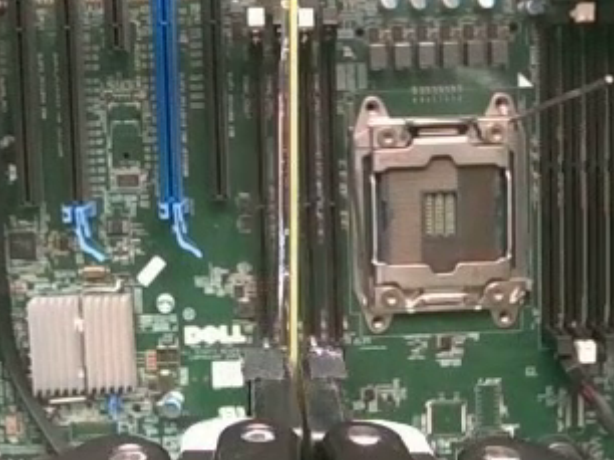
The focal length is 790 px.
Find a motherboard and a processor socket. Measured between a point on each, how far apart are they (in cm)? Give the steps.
Motherboard: pixel (460, 79), depth ≈ 34.3 cm
Processor socket: pixel (438, 181), depth ≈ 34.3 cm
Difference in the image plane ≈ 4.5 cm
Depth difference = 34.3 - 34.3 = 0.0 cm
Distance = √(difference in the image plane² + depth difference²) = √(4.5² + 0.0²) = 4.5 cm
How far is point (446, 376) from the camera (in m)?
0.351
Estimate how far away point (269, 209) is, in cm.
34.4
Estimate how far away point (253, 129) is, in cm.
34.4
